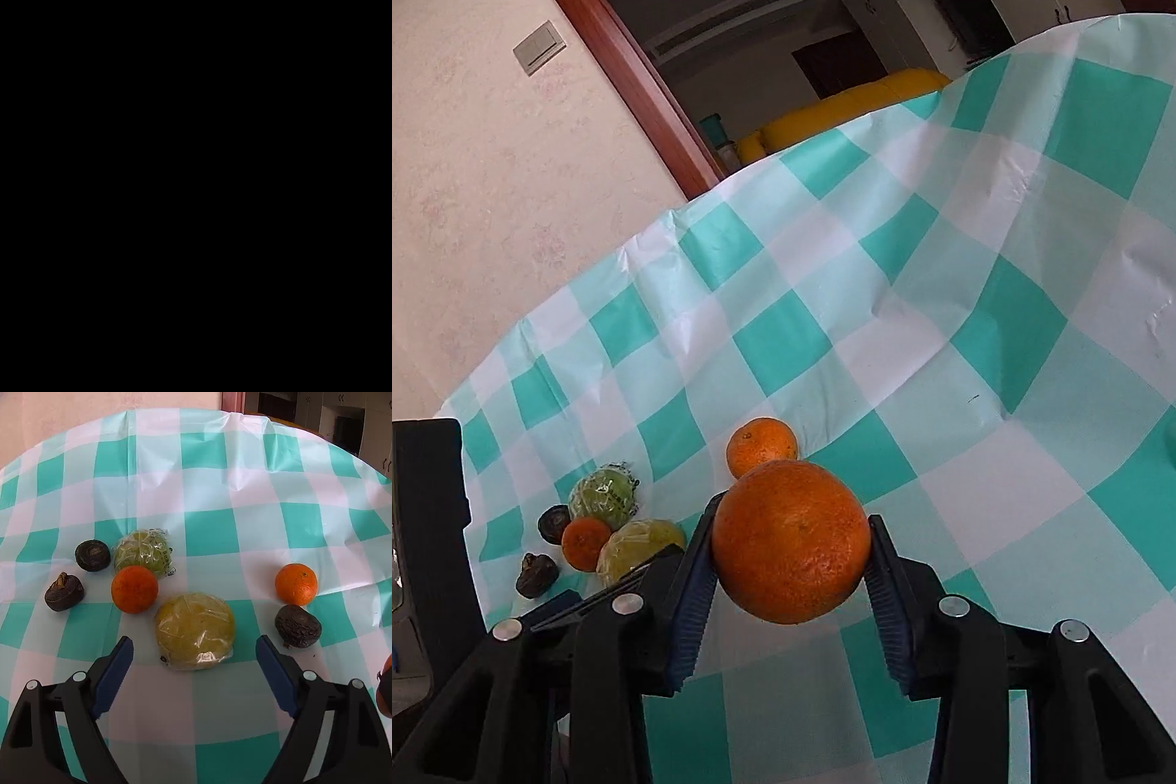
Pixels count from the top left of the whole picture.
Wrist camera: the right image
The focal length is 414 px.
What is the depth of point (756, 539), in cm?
9.9
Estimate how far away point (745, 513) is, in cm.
10.4
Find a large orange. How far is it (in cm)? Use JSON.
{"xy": [791, 541], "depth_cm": 9.7}
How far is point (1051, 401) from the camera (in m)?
0.159
